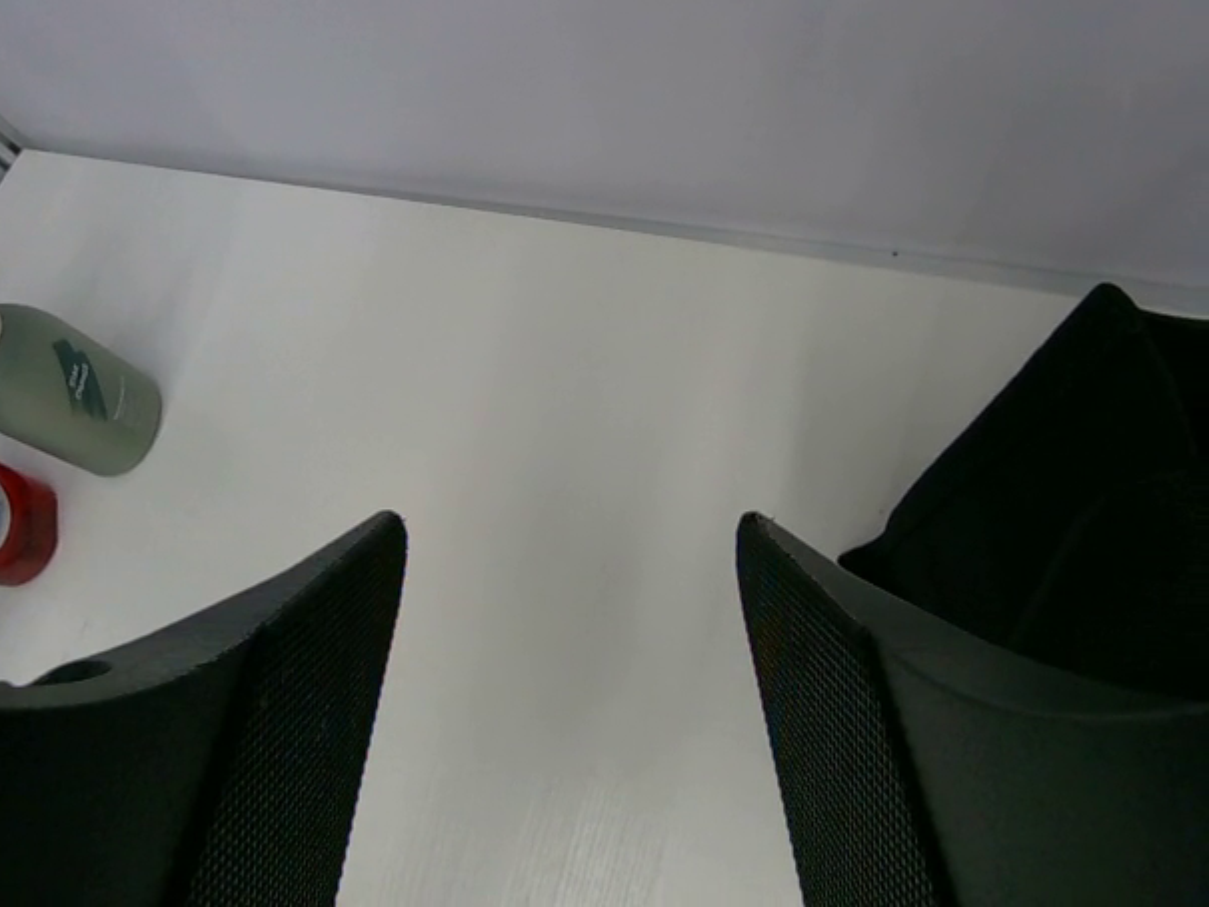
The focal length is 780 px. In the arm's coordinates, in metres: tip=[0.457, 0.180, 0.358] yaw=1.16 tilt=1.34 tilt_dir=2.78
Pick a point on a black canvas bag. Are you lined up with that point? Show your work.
Black canvas bag: at (1080, 488)
Spot straight below the gripper: (685, 709)
Gap right in the image ~ 0.122 m
Gap up in the image ~ 0.027 m
Image right, in the arm's axes = (cos(yaw), sin(yaw)) = (cos(1.16), sin(1.16)) = (0.399, 0.917)
Image up, in the arm's axes = (-sin(yaw), cos(yaw)) = (-0.917, 0.399)
Move = gap right * image right + gap up * image up = 0.122 * (0.399, 0.917) + 0.027 * (-0.917, 0.399) = (0.024, 0.123) m
Goal = tip + move = (0.457, 0.180) + (0.024, 0.123) = (0.481, 0.303) m
Distance to move = sqrt(0.024**2 + 0.123**2) = 0.125 m
Lined up (within 0.02 m)? 0.125 >= 0.02, so no
